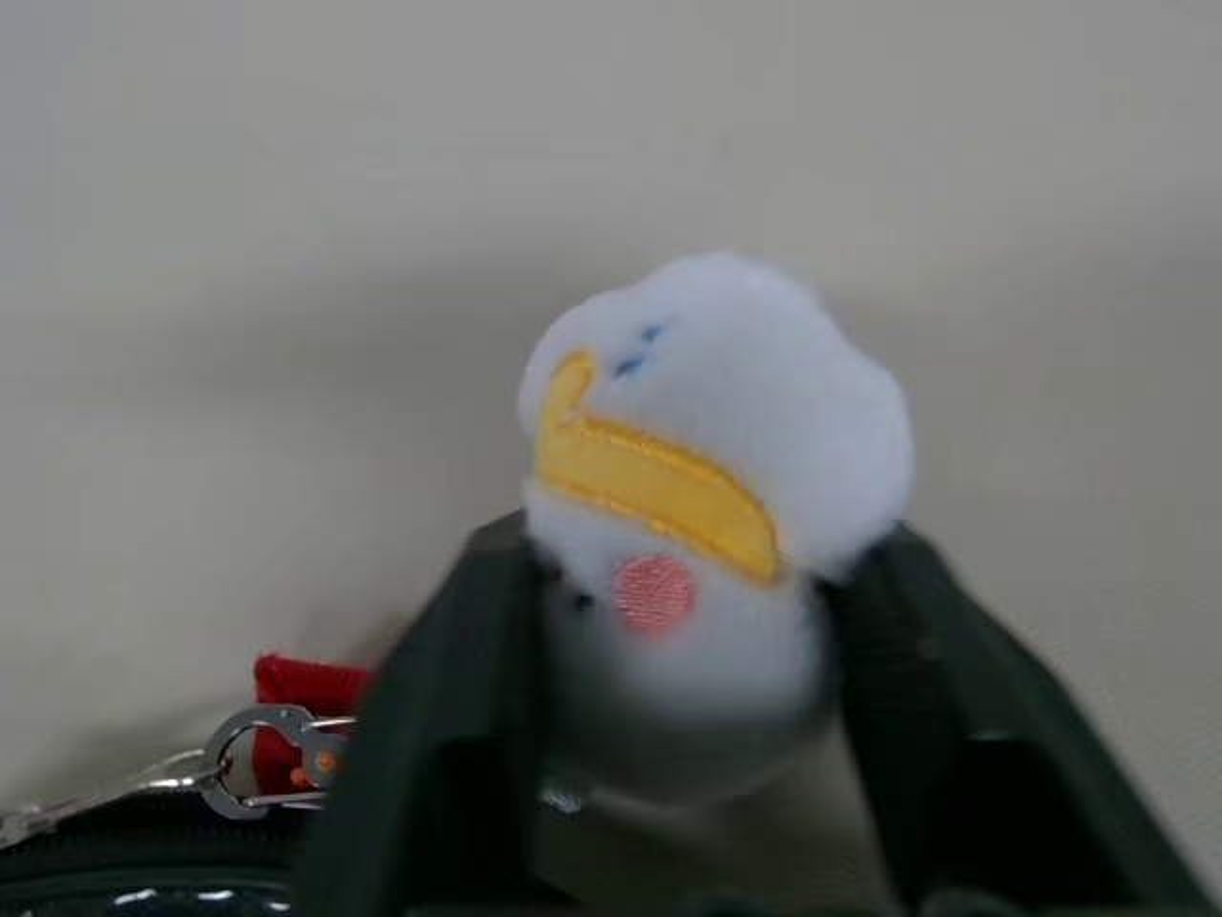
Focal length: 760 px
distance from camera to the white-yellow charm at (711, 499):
7.3 centimeters.
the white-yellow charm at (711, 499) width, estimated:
3.7 centimeters.
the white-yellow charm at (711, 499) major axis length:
5.9 centimeters.
